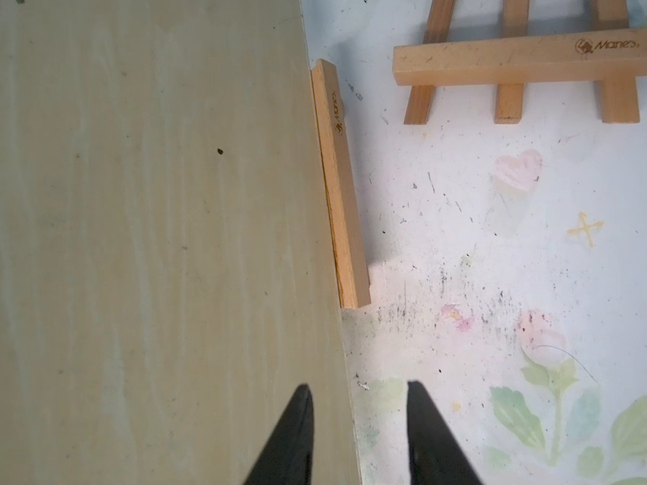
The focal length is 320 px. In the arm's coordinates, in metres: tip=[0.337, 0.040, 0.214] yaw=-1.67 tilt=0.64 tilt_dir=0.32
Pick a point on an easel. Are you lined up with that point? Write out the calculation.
Easel: pixel (611, 54)
Where the gripper would land if it went straight down: (418, 300)
Error right in the picture ≈ 0.140 m
Error up in the picture ≈ 0.170 m
Picture right, in the arm's axes = (cos(yaw), sin(yaw)) = (cos(-1.67), sin(-1.67)) = (-0.099, -0.995)
Picture up, in the arm's axes = (-sin(yaw), cos(yaw)) = (0.995, -0.099)
Move = error right × picture right + error up × picture up = 0.140 × (-0.099, -0.995) + 0.170 × (0.995, -0.099) = (0.155, -0.156) m
New position = tip + move = (0.337, 0.040) + (0.155, -0.156) = (0.492, -0.116) m
Length of the move = √(0.155² + (-0.156)²) = 0.220 m
Lined up (within 0.02 m)? 0.220 ≥ 0.02, so no
